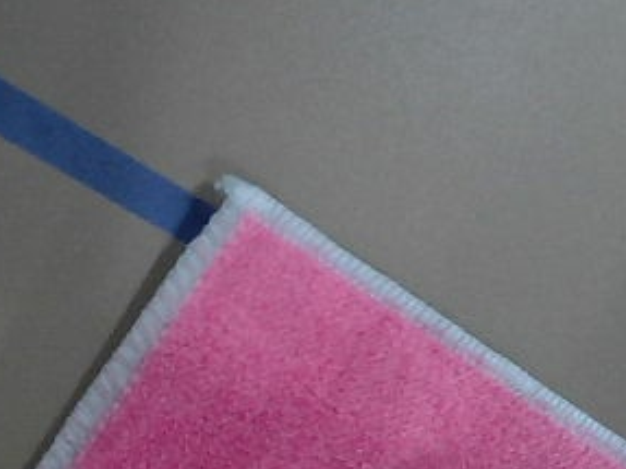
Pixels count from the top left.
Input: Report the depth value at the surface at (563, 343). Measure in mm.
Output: 287mm.
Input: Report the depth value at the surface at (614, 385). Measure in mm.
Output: 294mm.
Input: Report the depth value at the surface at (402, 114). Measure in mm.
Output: 265mm.
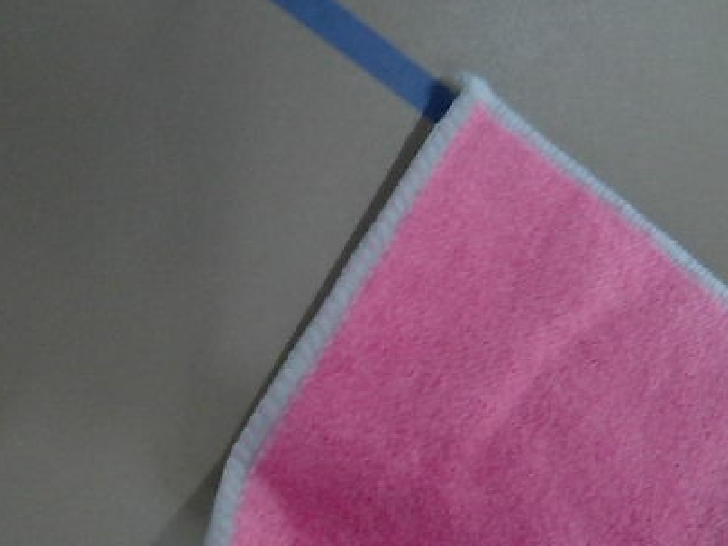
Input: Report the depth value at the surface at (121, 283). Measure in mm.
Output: 222mm.
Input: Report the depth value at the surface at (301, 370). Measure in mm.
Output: 238mm.
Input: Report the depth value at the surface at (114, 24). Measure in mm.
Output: 220mm.
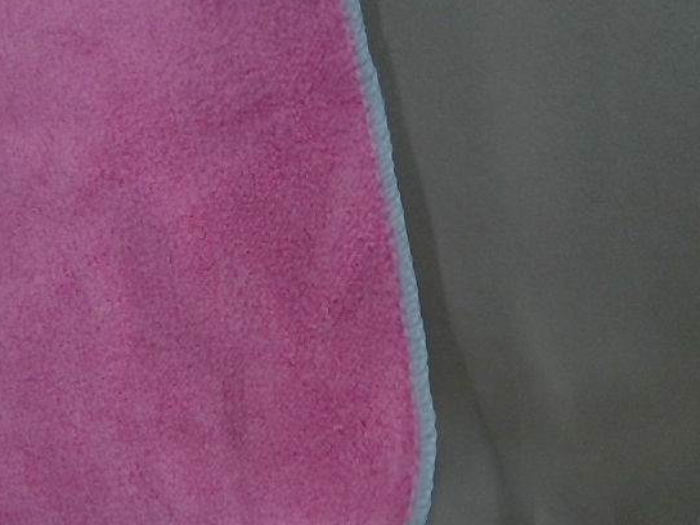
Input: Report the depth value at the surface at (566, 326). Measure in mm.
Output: 157mm.
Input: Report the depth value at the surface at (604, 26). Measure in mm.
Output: 150mm.
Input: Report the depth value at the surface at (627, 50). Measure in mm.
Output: 149mm.
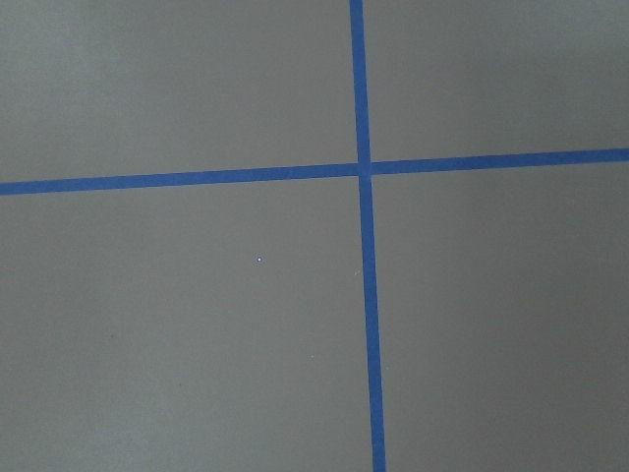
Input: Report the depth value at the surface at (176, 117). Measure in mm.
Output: 372mm.
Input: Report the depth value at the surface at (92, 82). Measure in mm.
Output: 375mm.
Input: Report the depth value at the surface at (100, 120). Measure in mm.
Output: 373mm.
